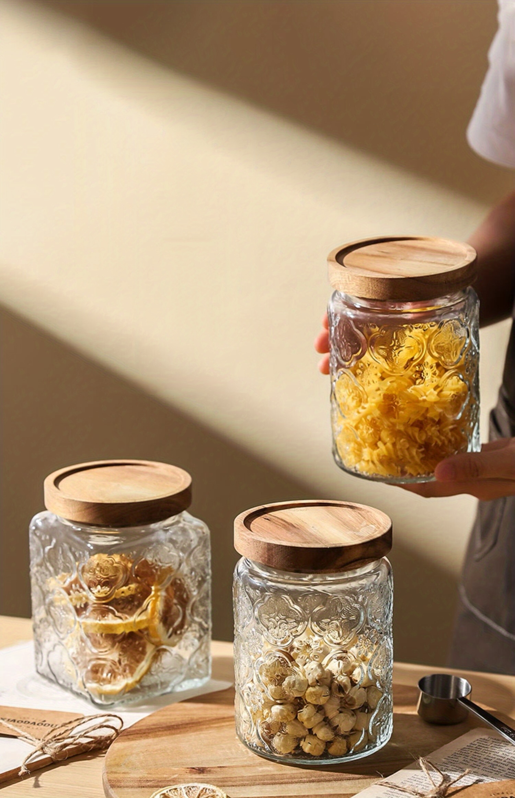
Q1. Estimate the real-world distance between pixel (x=294, y=667) and pixel (x=123, y=508). No need to be exact.
A1. Around 166 mm

Q2. What is the true 3D distance from the jar with yellow dried flowers @ (x=404, y=357) to the wooden lid @ (x=312, y=534)? No need to be exact.
A2. Around 138 mm

Q3. Would you say the wooden lid @ (x=312, y=534) sits under 2000 mm away from the camera? Write 1 for yes and 0 for no.
A3. 1

Q4. Between the glass storage jar @ (x=312, y=632) and the dried lemon slice @ (x=119, y=667), what's the distance? No need to be exact.
A4. Around 164 mm

Q5. Judge whether the dried lemon slice @ (x=119, y=667) lies more than 400 mm away from the camera. Write 1 for yes and 0 for no.
A5. 1

Q6. Along the viewing direction, how far away is the jar with yellow dried flowers @ (x=404, y=357)? No need to be exact.
A6. Around 928 mm

